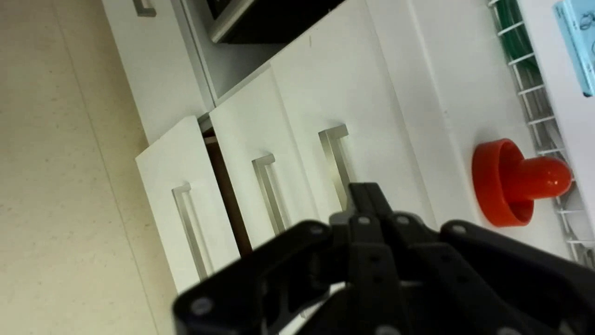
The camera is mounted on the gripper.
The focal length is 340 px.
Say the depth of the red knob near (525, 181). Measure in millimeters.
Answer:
272 millimeters
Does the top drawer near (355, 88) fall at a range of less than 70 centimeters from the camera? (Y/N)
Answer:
Y
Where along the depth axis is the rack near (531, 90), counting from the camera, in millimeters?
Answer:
377 millimeters
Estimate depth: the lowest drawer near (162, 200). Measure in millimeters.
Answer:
803 millimeters
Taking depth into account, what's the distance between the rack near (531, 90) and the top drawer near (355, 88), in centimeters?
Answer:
20.0 centimeters
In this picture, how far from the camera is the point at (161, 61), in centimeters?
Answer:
71.6 centimeters
